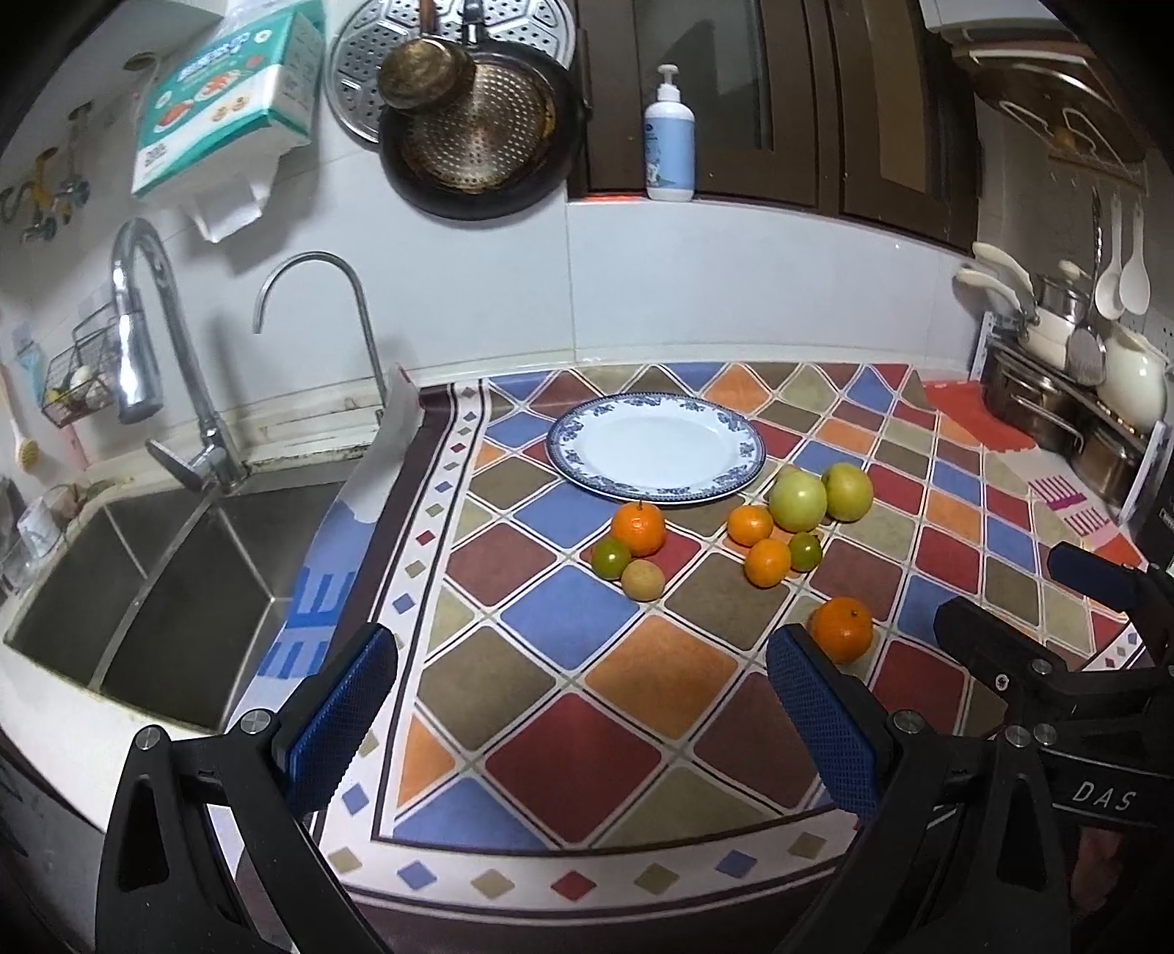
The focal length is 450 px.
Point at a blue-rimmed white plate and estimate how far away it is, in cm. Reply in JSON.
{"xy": [662, 448], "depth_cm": 45.1}
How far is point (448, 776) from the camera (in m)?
0.199
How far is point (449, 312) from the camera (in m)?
0.501
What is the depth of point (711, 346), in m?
0.555
